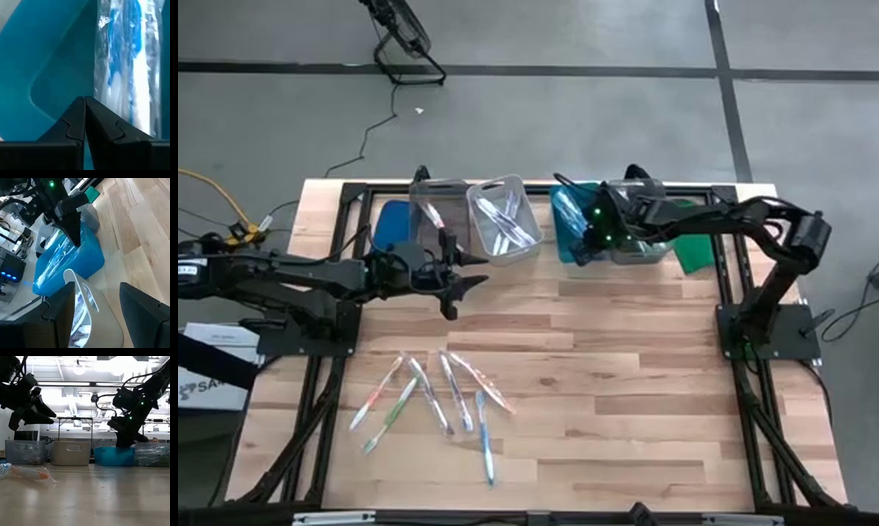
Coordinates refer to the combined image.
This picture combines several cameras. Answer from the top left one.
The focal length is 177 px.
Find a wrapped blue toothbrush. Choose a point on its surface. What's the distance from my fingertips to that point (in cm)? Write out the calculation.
Where the fingertips would meet: pixel (87, 102), depth ≈ 10.9 cm
Wrapped blue toothbrush: pixel (131, 109), depth ≈ 10.8 cm
Ahead = object depth - fingertip depth = 10.8 - 10.9 = -0.1 cm
Right of the fingertips ≈ 2.7 cm
Down from the fingertips ≈ 0.5 cm
Distance = √(ahead² + right² + down²) = √((-0.1)² + 2.7² + 0.5²) = 2.7 cm
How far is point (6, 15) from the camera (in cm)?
15.2
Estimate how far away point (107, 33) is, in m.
0.122
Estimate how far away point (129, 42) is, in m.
0.113
